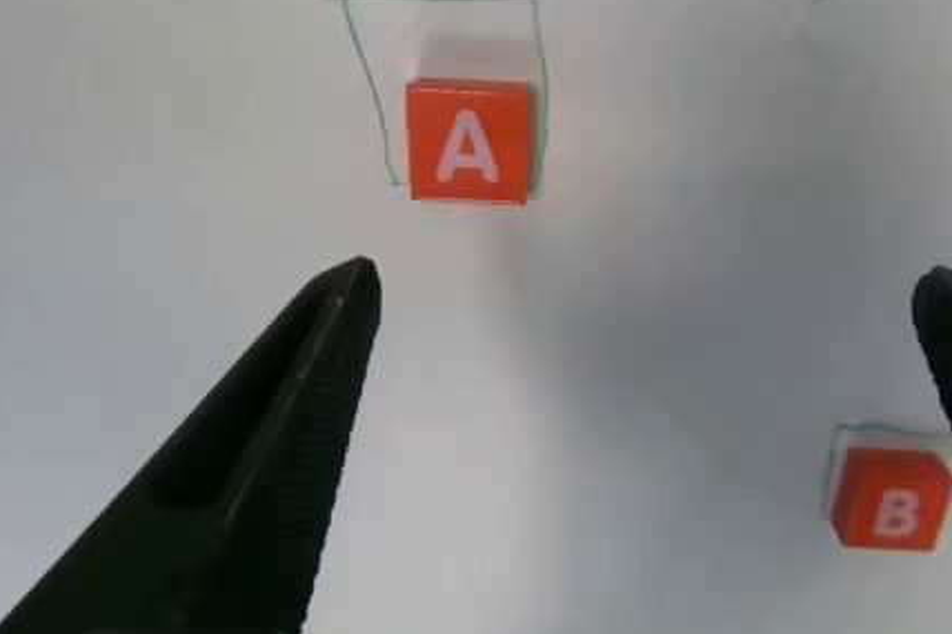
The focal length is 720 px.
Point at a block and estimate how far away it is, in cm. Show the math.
Pixel: (468, 114)
Edge pixels: (408, 141), (532, 141)
Size in the image = 532 - 408 = 124 px
Physical size ≈ 3.1 cm
Depth = focal length × physical size / size in the image = 720 × 3.1 / 124 = 18.0 cm
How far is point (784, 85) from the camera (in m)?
0.189
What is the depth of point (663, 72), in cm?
18.8
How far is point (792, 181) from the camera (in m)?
0.199
